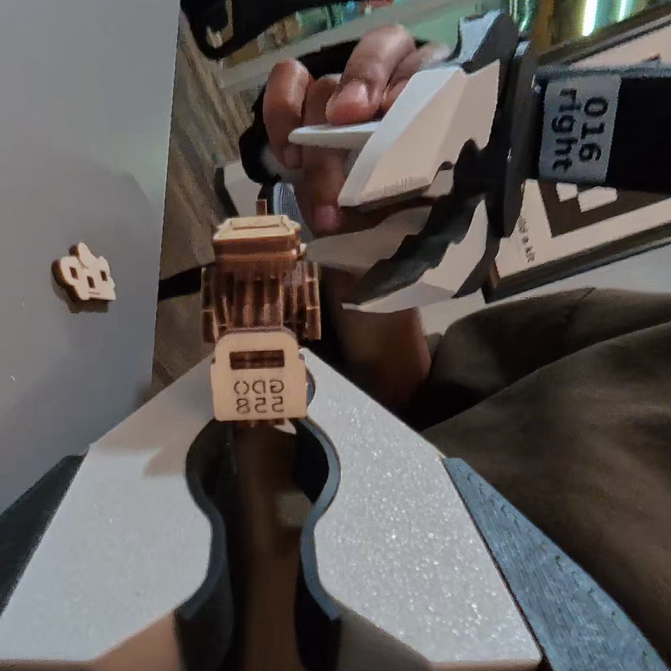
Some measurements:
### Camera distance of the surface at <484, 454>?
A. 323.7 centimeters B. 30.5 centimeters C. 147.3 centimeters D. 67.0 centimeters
B

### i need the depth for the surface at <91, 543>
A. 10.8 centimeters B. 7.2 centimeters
B

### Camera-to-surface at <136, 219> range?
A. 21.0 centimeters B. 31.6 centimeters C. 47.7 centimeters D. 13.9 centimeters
A

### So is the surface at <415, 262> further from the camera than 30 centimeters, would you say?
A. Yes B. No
B

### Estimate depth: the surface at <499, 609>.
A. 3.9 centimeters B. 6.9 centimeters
B

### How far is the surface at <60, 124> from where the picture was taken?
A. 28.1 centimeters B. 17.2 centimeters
B

